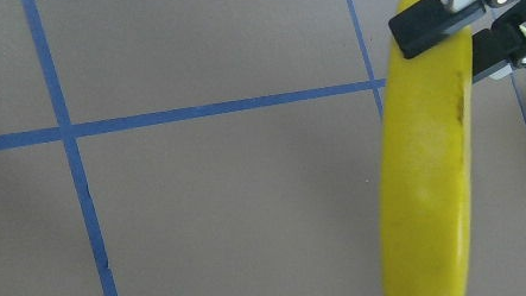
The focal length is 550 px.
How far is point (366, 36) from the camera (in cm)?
68.8
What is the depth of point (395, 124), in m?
0.262
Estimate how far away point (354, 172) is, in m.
0.617
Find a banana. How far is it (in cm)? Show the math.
Pixel: (441, 84)
Edge pixels: (380, 191), (469, 192)
Span in pixels = √((469 − 380)² + (192 − 191)²) = 89 px
Physical span ≈ 4.0 cm
Distance from the camera = focal length × physical span / span in pixels = 550 × 4.0 / 89 = 24.7 cm
